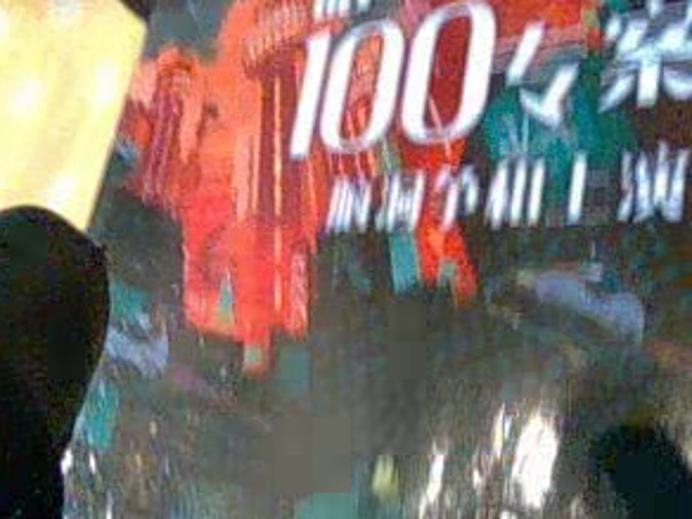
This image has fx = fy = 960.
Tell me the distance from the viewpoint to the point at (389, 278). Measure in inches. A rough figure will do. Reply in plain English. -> The range from the camera to the point at (389, 278) is 6 in.
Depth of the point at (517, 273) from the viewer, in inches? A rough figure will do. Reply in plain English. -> From where the picture was taken, the point at (517, 273) is about 5 in away.
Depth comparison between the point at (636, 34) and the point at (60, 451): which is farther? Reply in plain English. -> Comparing how far the point at (636, 34) and the point at (60, 451) are from the camera, the farther is the point at (636, 34).
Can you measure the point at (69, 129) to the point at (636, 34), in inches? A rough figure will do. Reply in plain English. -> The point at (636, 34) lies at a distance from the point at (69, 129) of about 6 in.
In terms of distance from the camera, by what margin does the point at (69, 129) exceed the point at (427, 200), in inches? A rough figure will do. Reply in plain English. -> Seen from the camera, the point at (69, 129) lies further off than the point at (427, 200) by about 3 in.
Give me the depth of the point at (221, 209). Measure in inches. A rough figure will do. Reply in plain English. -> From the viewpoint of this photo, the point at (221, 209) is 7 in away.
